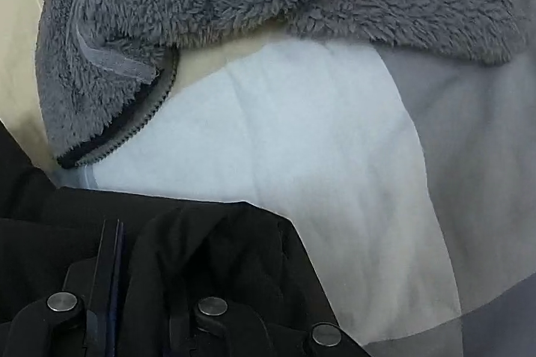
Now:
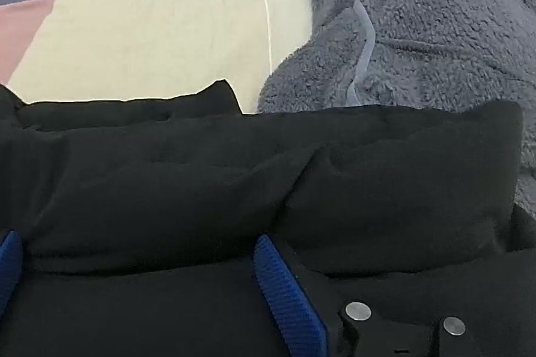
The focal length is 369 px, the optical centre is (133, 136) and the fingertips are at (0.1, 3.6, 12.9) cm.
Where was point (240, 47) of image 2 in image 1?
[16, 27]
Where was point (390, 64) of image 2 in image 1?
out of view
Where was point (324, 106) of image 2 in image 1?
[68, 59]
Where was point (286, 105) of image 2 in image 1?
[49, 72]
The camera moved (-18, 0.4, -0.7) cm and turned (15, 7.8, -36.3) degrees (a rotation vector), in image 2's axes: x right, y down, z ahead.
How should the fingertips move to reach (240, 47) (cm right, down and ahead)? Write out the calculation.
Match in image 1: (16, 27)
Lens distortion: large, but it has little effect on this depth
With the camera's turn undone = (16, 27) rotated by (-15, -7.8, 36.3) degrees = (29, 57)
Disparity in x = 29 − 240 = -211 px
Pixels from centre = 29 − 133 = -104 px
Depth = (focal length × move right − pixels from centre × move ahead) / disparity = (369 × (-18) − (-104) × (-0.7)) / (-211) = (-6642 − 72.8) / (-211) = -6714.8 / (-211) = 31.8 cm
Right of the camera ≈ 9.7 cm
Down from the camera ≈ -8.1 cm
Offset = (right, down, depth) − fingertips = (9.7, -8.1, 31.8) − (0.1, 3.6, 12.9) = (9.6, -11.7, 18.9) cm
Between the fingers? no
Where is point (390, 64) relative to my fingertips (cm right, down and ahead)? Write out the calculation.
Match in image 1: out of view, so can't triangulate
Depth ≈ 21.7 cm
Right of the camera ≈ 18.6 cm
Down from the camera ≈ -5.3 cm
Offset = (right, down, depth) − fingertips = (18.6, -5.3, 21.7) − (0.1, 3.6, 12.9) = (18.5, -8.9, 8.8) cm
Between the fingers? no
